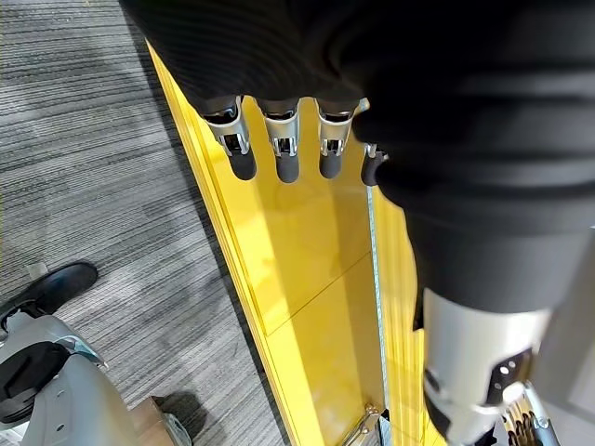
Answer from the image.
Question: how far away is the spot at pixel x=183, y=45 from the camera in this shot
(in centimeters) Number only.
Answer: 7.2

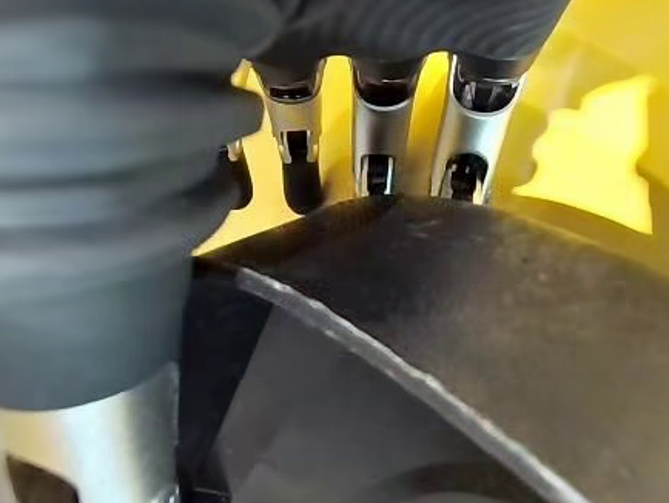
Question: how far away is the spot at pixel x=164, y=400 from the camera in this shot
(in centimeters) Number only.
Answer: 7.3

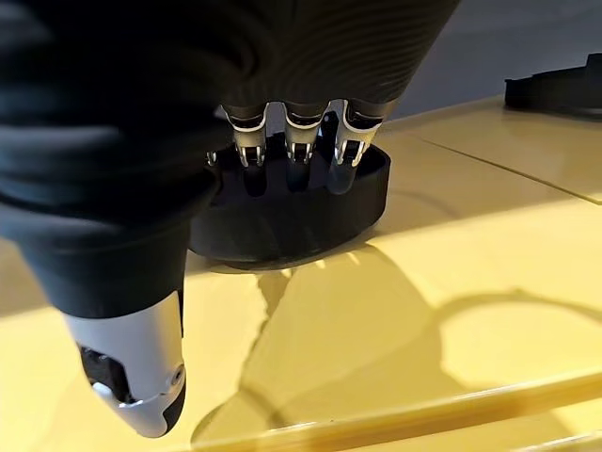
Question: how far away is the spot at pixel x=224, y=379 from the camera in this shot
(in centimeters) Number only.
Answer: 12.4

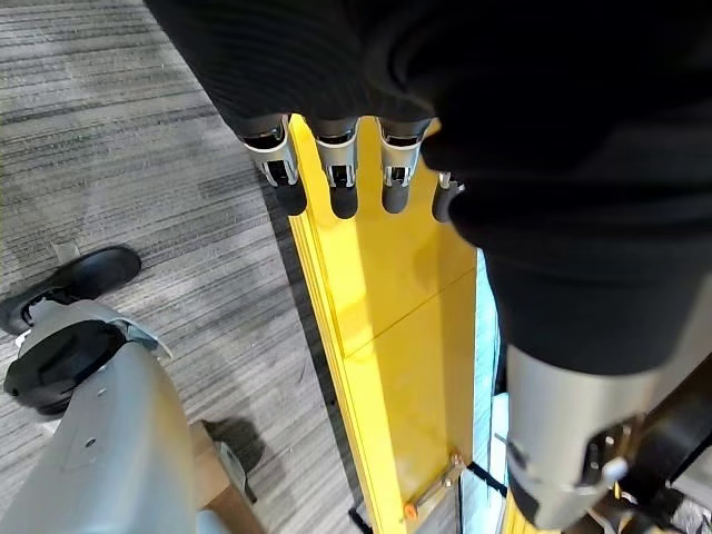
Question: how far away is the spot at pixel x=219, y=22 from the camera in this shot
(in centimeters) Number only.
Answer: 6.2

